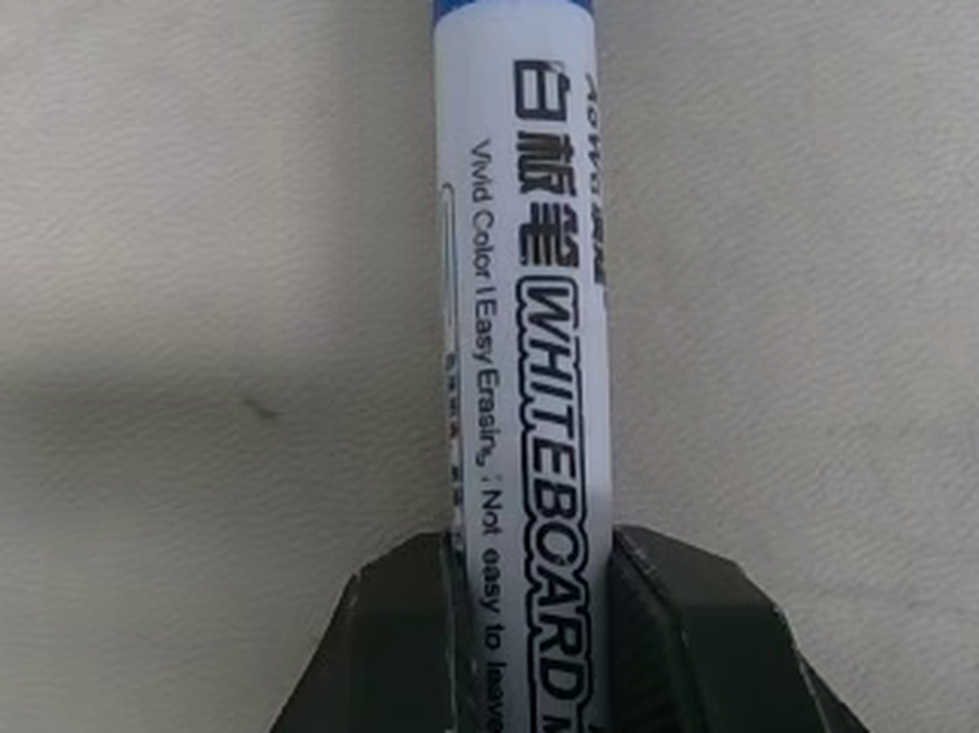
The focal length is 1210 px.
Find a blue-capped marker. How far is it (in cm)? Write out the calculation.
Location: (516, 189)
Opposite edges: (448, 464), (609, 457)
Size in pixels = sqrt((609 - 448)^2 + (464 - 457)^2) = 161 px
Physical size ≈ 1.2 cm
Depth = focal length * physical size / size in pixels = 1210 * 1.2 / 161 = 9.0 cm
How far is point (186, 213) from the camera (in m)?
0.109
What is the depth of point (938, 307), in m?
0.109
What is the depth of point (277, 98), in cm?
10.9
